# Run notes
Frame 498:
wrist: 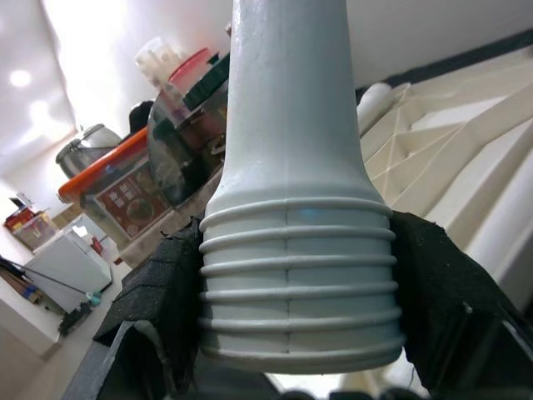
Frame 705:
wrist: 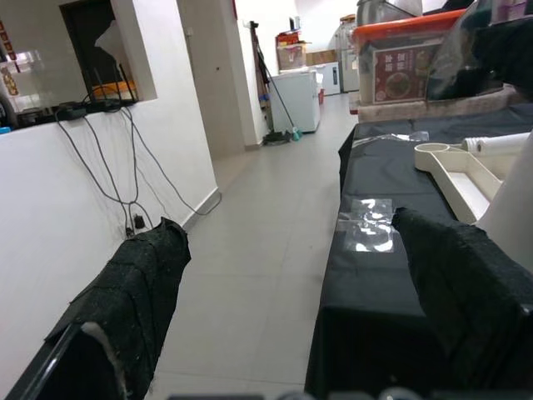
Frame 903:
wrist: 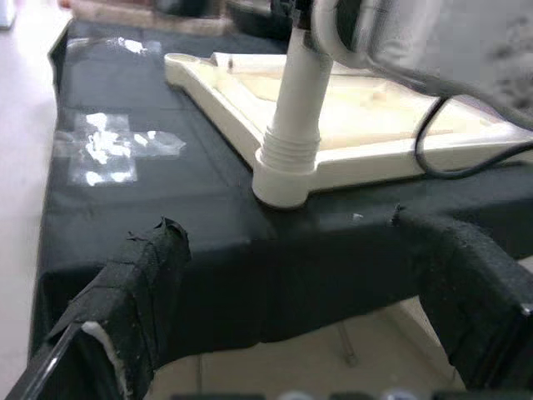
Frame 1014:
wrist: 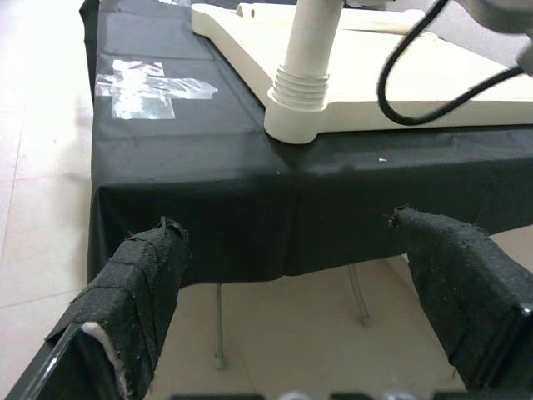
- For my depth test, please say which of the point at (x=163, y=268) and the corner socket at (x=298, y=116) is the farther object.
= corner socket at (x=298, y=116)
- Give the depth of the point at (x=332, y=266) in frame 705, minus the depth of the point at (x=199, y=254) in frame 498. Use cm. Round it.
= 27
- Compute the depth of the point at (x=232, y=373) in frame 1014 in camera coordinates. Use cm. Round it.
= 78
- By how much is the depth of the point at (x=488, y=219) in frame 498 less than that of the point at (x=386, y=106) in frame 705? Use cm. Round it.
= 105
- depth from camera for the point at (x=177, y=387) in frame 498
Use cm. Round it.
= 7
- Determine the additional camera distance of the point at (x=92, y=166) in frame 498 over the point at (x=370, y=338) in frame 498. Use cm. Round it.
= 104
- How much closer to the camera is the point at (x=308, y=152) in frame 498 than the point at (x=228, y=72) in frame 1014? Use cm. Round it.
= 37
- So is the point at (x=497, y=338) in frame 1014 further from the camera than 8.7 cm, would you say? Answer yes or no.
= no
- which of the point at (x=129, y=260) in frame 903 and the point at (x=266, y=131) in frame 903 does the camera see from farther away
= point at (x=266, y=131) in frame 903
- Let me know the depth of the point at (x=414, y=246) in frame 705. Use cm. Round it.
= 9
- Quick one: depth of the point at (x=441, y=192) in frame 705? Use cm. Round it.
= 49
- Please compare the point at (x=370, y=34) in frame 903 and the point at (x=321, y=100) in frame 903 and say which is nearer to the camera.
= point at (x=370, y=34) in frame 903
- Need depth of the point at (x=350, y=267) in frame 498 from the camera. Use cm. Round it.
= 7
